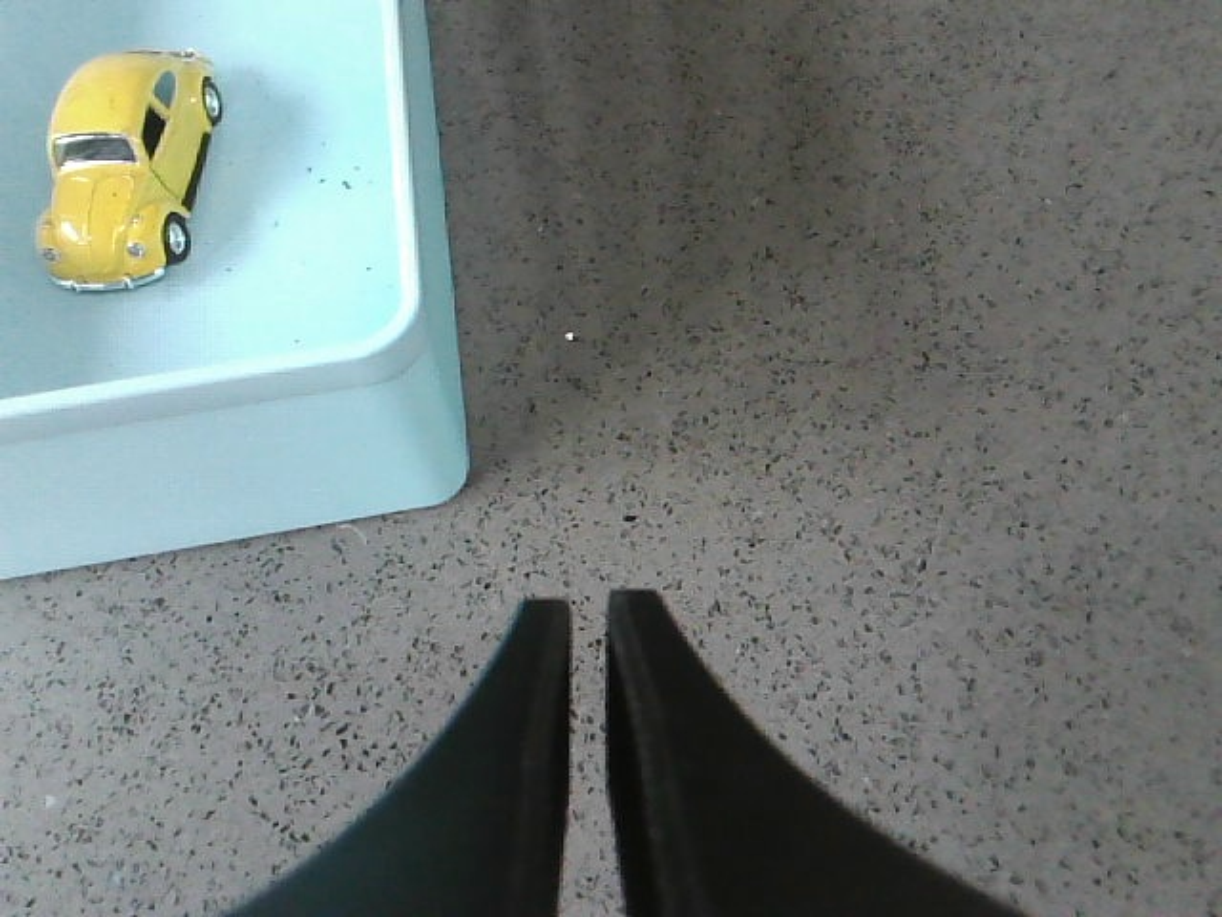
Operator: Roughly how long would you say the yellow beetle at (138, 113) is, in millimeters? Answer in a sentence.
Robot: In the real world, the longest dimension of the yellow beetle at (138, 113) is about 89 mm.
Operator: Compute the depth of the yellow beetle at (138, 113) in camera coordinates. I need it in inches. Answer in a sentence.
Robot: The estimated depth of the yellow beetle at (138, 113) from the camera is 13.2 in.
